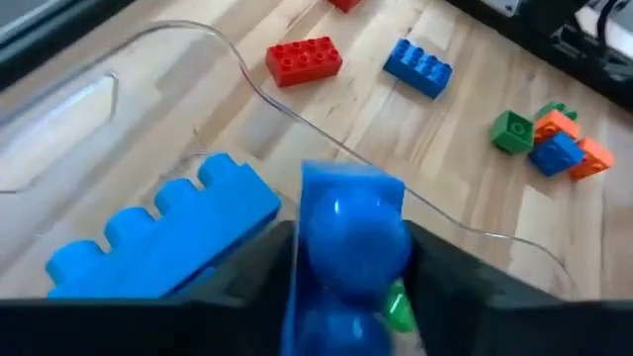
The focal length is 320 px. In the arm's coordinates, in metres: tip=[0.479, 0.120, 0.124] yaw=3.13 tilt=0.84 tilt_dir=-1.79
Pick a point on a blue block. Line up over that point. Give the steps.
Blue block: pixel (348, 237)
Going straight down, the gripper lands at: (348, 236)
Gap right in the picture ≈ -0.008 m
Gap up in the picture ≈ -0.008 m
Picture right, in the arm's axes = (cos(yaw), sin(yaw)) = (cos(3.13), sin(3.13)) = (-1.000, 0.012)
Picture up, in the arm's axes = (-sin(yaw), cos(yaw)) = (-0.012, -1.000)
Move = gap right × picture right + gap up × picture up = -0.008 × (-1.000, 0.012) + (-0.008) × (-0.012, -1.000) = (0.008, 0.008) m
Goal = tip + move = (0.479, 0.120) + (0.008, 0.008) = (0.487, 0.128) m
Length of the move = √(0.008² + 0.008²) = 0.011 m
Lined up before the move (within 0.02 m)? 0.011 < 0.02, so yes
